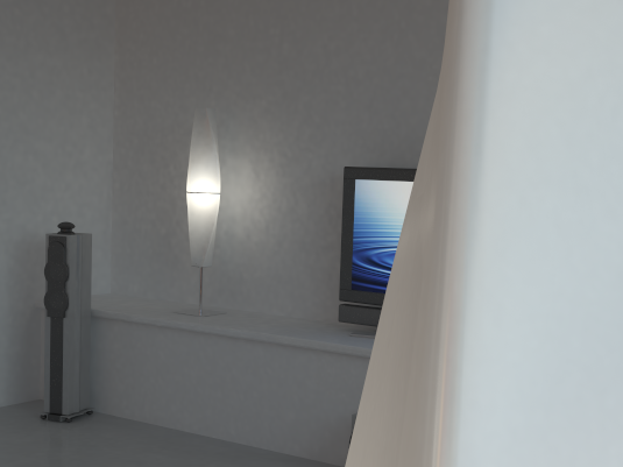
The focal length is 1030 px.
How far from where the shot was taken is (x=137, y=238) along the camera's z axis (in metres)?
7.02

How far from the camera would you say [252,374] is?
571 centimetres

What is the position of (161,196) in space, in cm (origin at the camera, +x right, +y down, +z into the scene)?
(-99, -24, 689)

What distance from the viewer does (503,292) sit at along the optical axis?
284 mm

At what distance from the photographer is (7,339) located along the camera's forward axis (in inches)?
256

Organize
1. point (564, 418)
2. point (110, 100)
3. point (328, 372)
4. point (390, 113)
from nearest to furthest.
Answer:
point (564, 418), point (328, 372), point (390, 113), point (110, 100)

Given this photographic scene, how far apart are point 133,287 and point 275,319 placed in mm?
1364

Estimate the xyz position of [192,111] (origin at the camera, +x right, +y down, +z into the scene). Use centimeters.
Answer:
(-76, -78, 671)

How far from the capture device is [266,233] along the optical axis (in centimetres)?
638

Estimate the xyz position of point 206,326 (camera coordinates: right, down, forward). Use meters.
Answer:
(-0.59, 0.53, 5.83)

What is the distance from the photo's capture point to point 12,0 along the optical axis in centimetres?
640

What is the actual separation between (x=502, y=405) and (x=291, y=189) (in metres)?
5.99

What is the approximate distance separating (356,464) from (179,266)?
6447 mm

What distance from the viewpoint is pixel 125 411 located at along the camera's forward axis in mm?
6292

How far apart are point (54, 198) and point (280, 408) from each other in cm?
222

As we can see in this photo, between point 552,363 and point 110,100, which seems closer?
point 552,363

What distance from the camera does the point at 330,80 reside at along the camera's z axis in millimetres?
6079

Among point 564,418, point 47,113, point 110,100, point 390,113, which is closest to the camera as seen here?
point 564,418

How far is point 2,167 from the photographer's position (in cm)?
641

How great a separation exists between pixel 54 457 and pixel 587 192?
5439mm

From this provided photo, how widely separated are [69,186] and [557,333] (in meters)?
6.77

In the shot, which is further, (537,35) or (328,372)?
(328,372)

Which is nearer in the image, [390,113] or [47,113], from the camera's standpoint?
[390,113]
